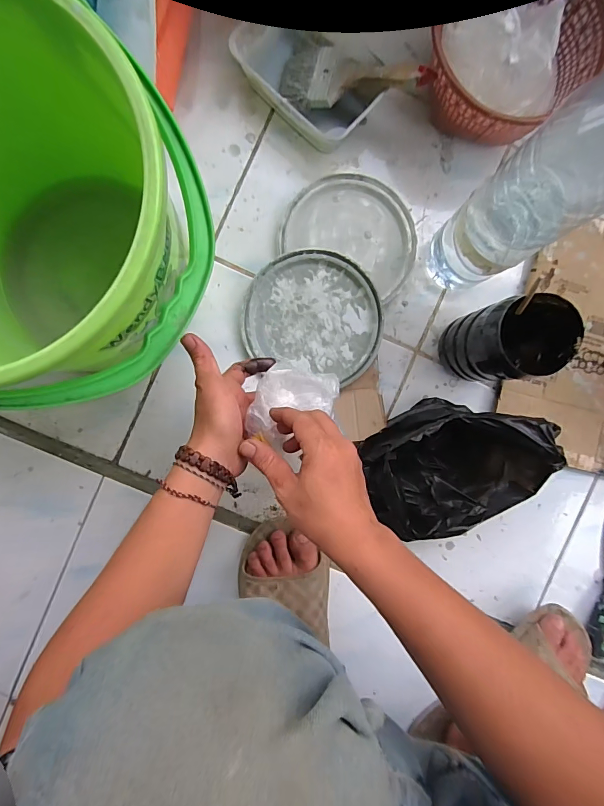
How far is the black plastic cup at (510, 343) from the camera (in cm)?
44.3
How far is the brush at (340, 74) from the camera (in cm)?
46.5
